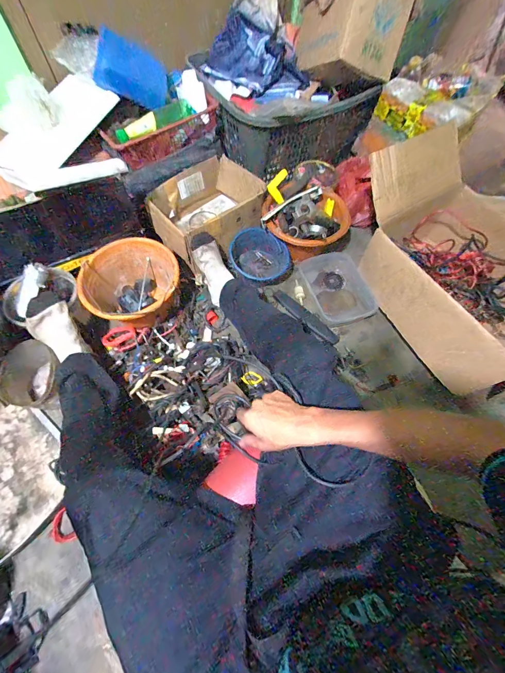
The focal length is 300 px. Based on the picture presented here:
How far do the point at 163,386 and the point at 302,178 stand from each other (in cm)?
77.5

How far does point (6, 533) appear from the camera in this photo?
677 mm

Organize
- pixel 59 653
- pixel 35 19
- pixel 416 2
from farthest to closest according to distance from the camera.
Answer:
pixel 416 2, pixel 35 19, pixel 59 653

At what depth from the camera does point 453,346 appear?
0.786m

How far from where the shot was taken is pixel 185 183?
3.028 ft

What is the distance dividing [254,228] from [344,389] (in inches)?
22.56

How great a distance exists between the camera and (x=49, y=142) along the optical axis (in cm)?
74.9

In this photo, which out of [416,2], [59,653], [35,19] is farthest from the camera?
[416,2]

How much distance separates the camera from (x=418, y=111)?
34.96 inches

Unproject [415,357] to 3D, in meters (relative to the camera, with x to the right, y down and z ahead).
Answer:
(0.470, 0.062, 0.876)

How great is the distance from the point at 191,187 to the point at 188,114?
0.188m

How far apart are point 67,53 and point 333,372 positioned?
1044 mm

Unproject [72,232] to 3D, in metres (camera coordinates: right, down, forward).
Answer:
(-0.474, -0.273, 0.796)

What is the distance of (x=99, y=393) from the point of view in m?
0.690

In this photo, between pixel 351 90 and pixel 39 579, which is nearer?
pixel 39 579

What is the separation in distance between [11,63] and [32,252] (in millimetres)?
437

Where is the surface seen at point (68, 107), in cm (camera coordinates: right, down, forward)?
(-45.9, -57.1, 75.4)

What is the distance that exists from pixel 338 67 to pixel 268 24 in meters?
0.271

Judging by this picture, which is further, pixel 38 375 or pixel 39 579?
pixel 38 375

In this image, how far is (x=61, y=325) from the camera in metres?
0.702

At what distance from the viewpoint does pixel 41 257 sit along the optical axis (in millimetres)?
759

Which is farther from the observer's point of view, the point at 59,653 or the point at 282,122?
the point at 282,122

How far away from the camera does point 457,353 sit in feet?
2.586
